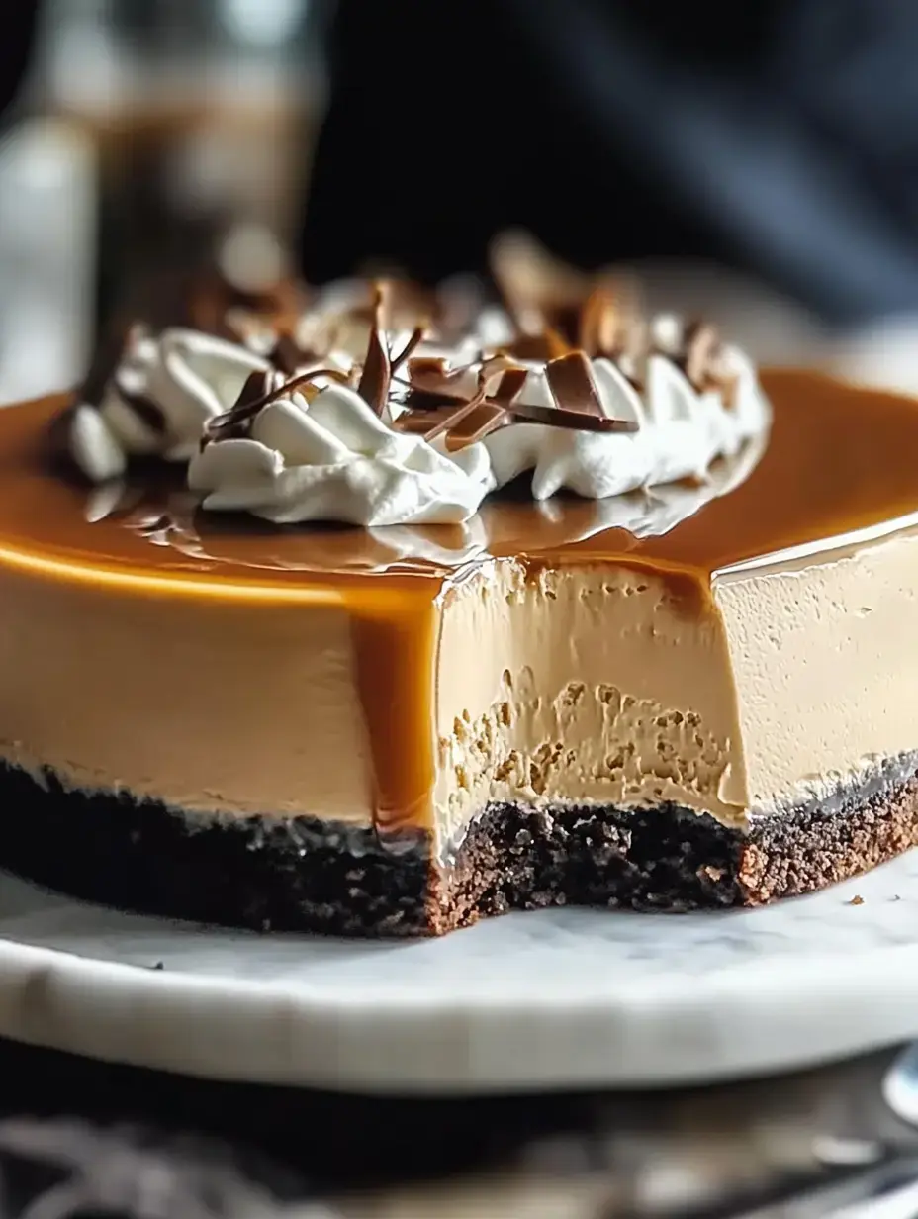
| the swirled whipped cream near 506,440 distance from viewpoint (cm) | 49.5 |
